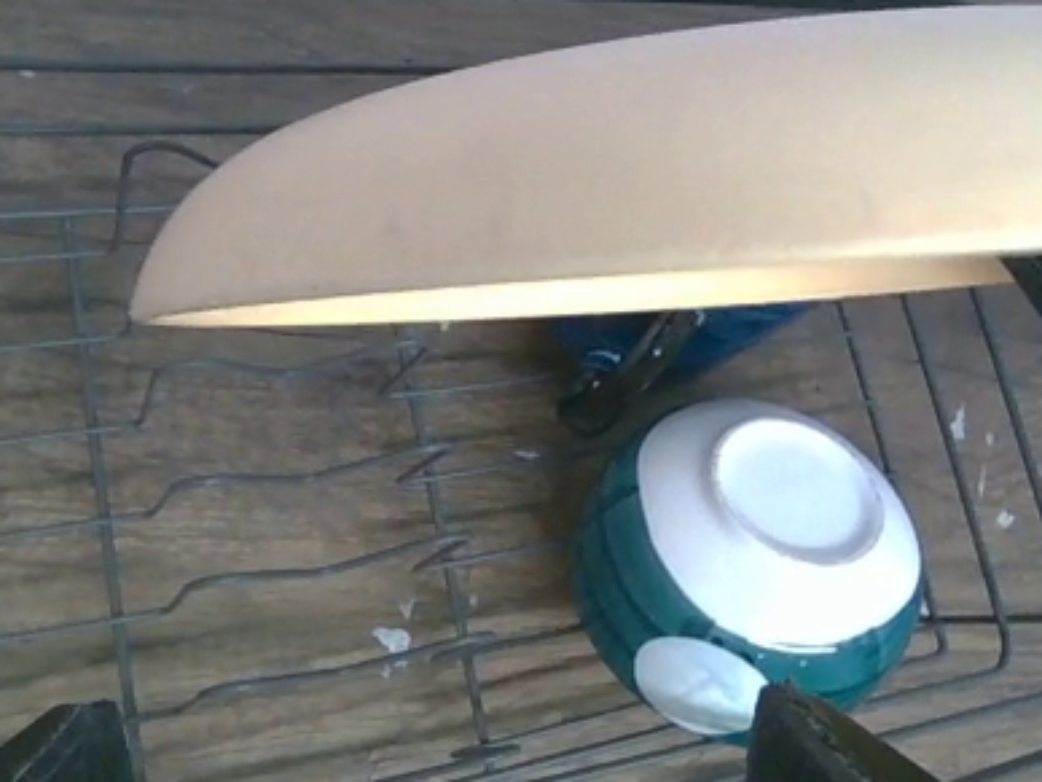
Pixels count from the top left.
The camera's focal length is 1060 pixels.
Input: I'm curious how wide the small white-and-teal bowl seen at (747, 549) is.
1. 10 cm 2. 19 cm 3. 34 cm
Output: 1
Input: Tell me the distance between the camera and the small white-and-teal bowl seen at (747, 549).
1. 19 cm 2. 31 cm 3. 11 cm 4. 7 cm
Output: 2
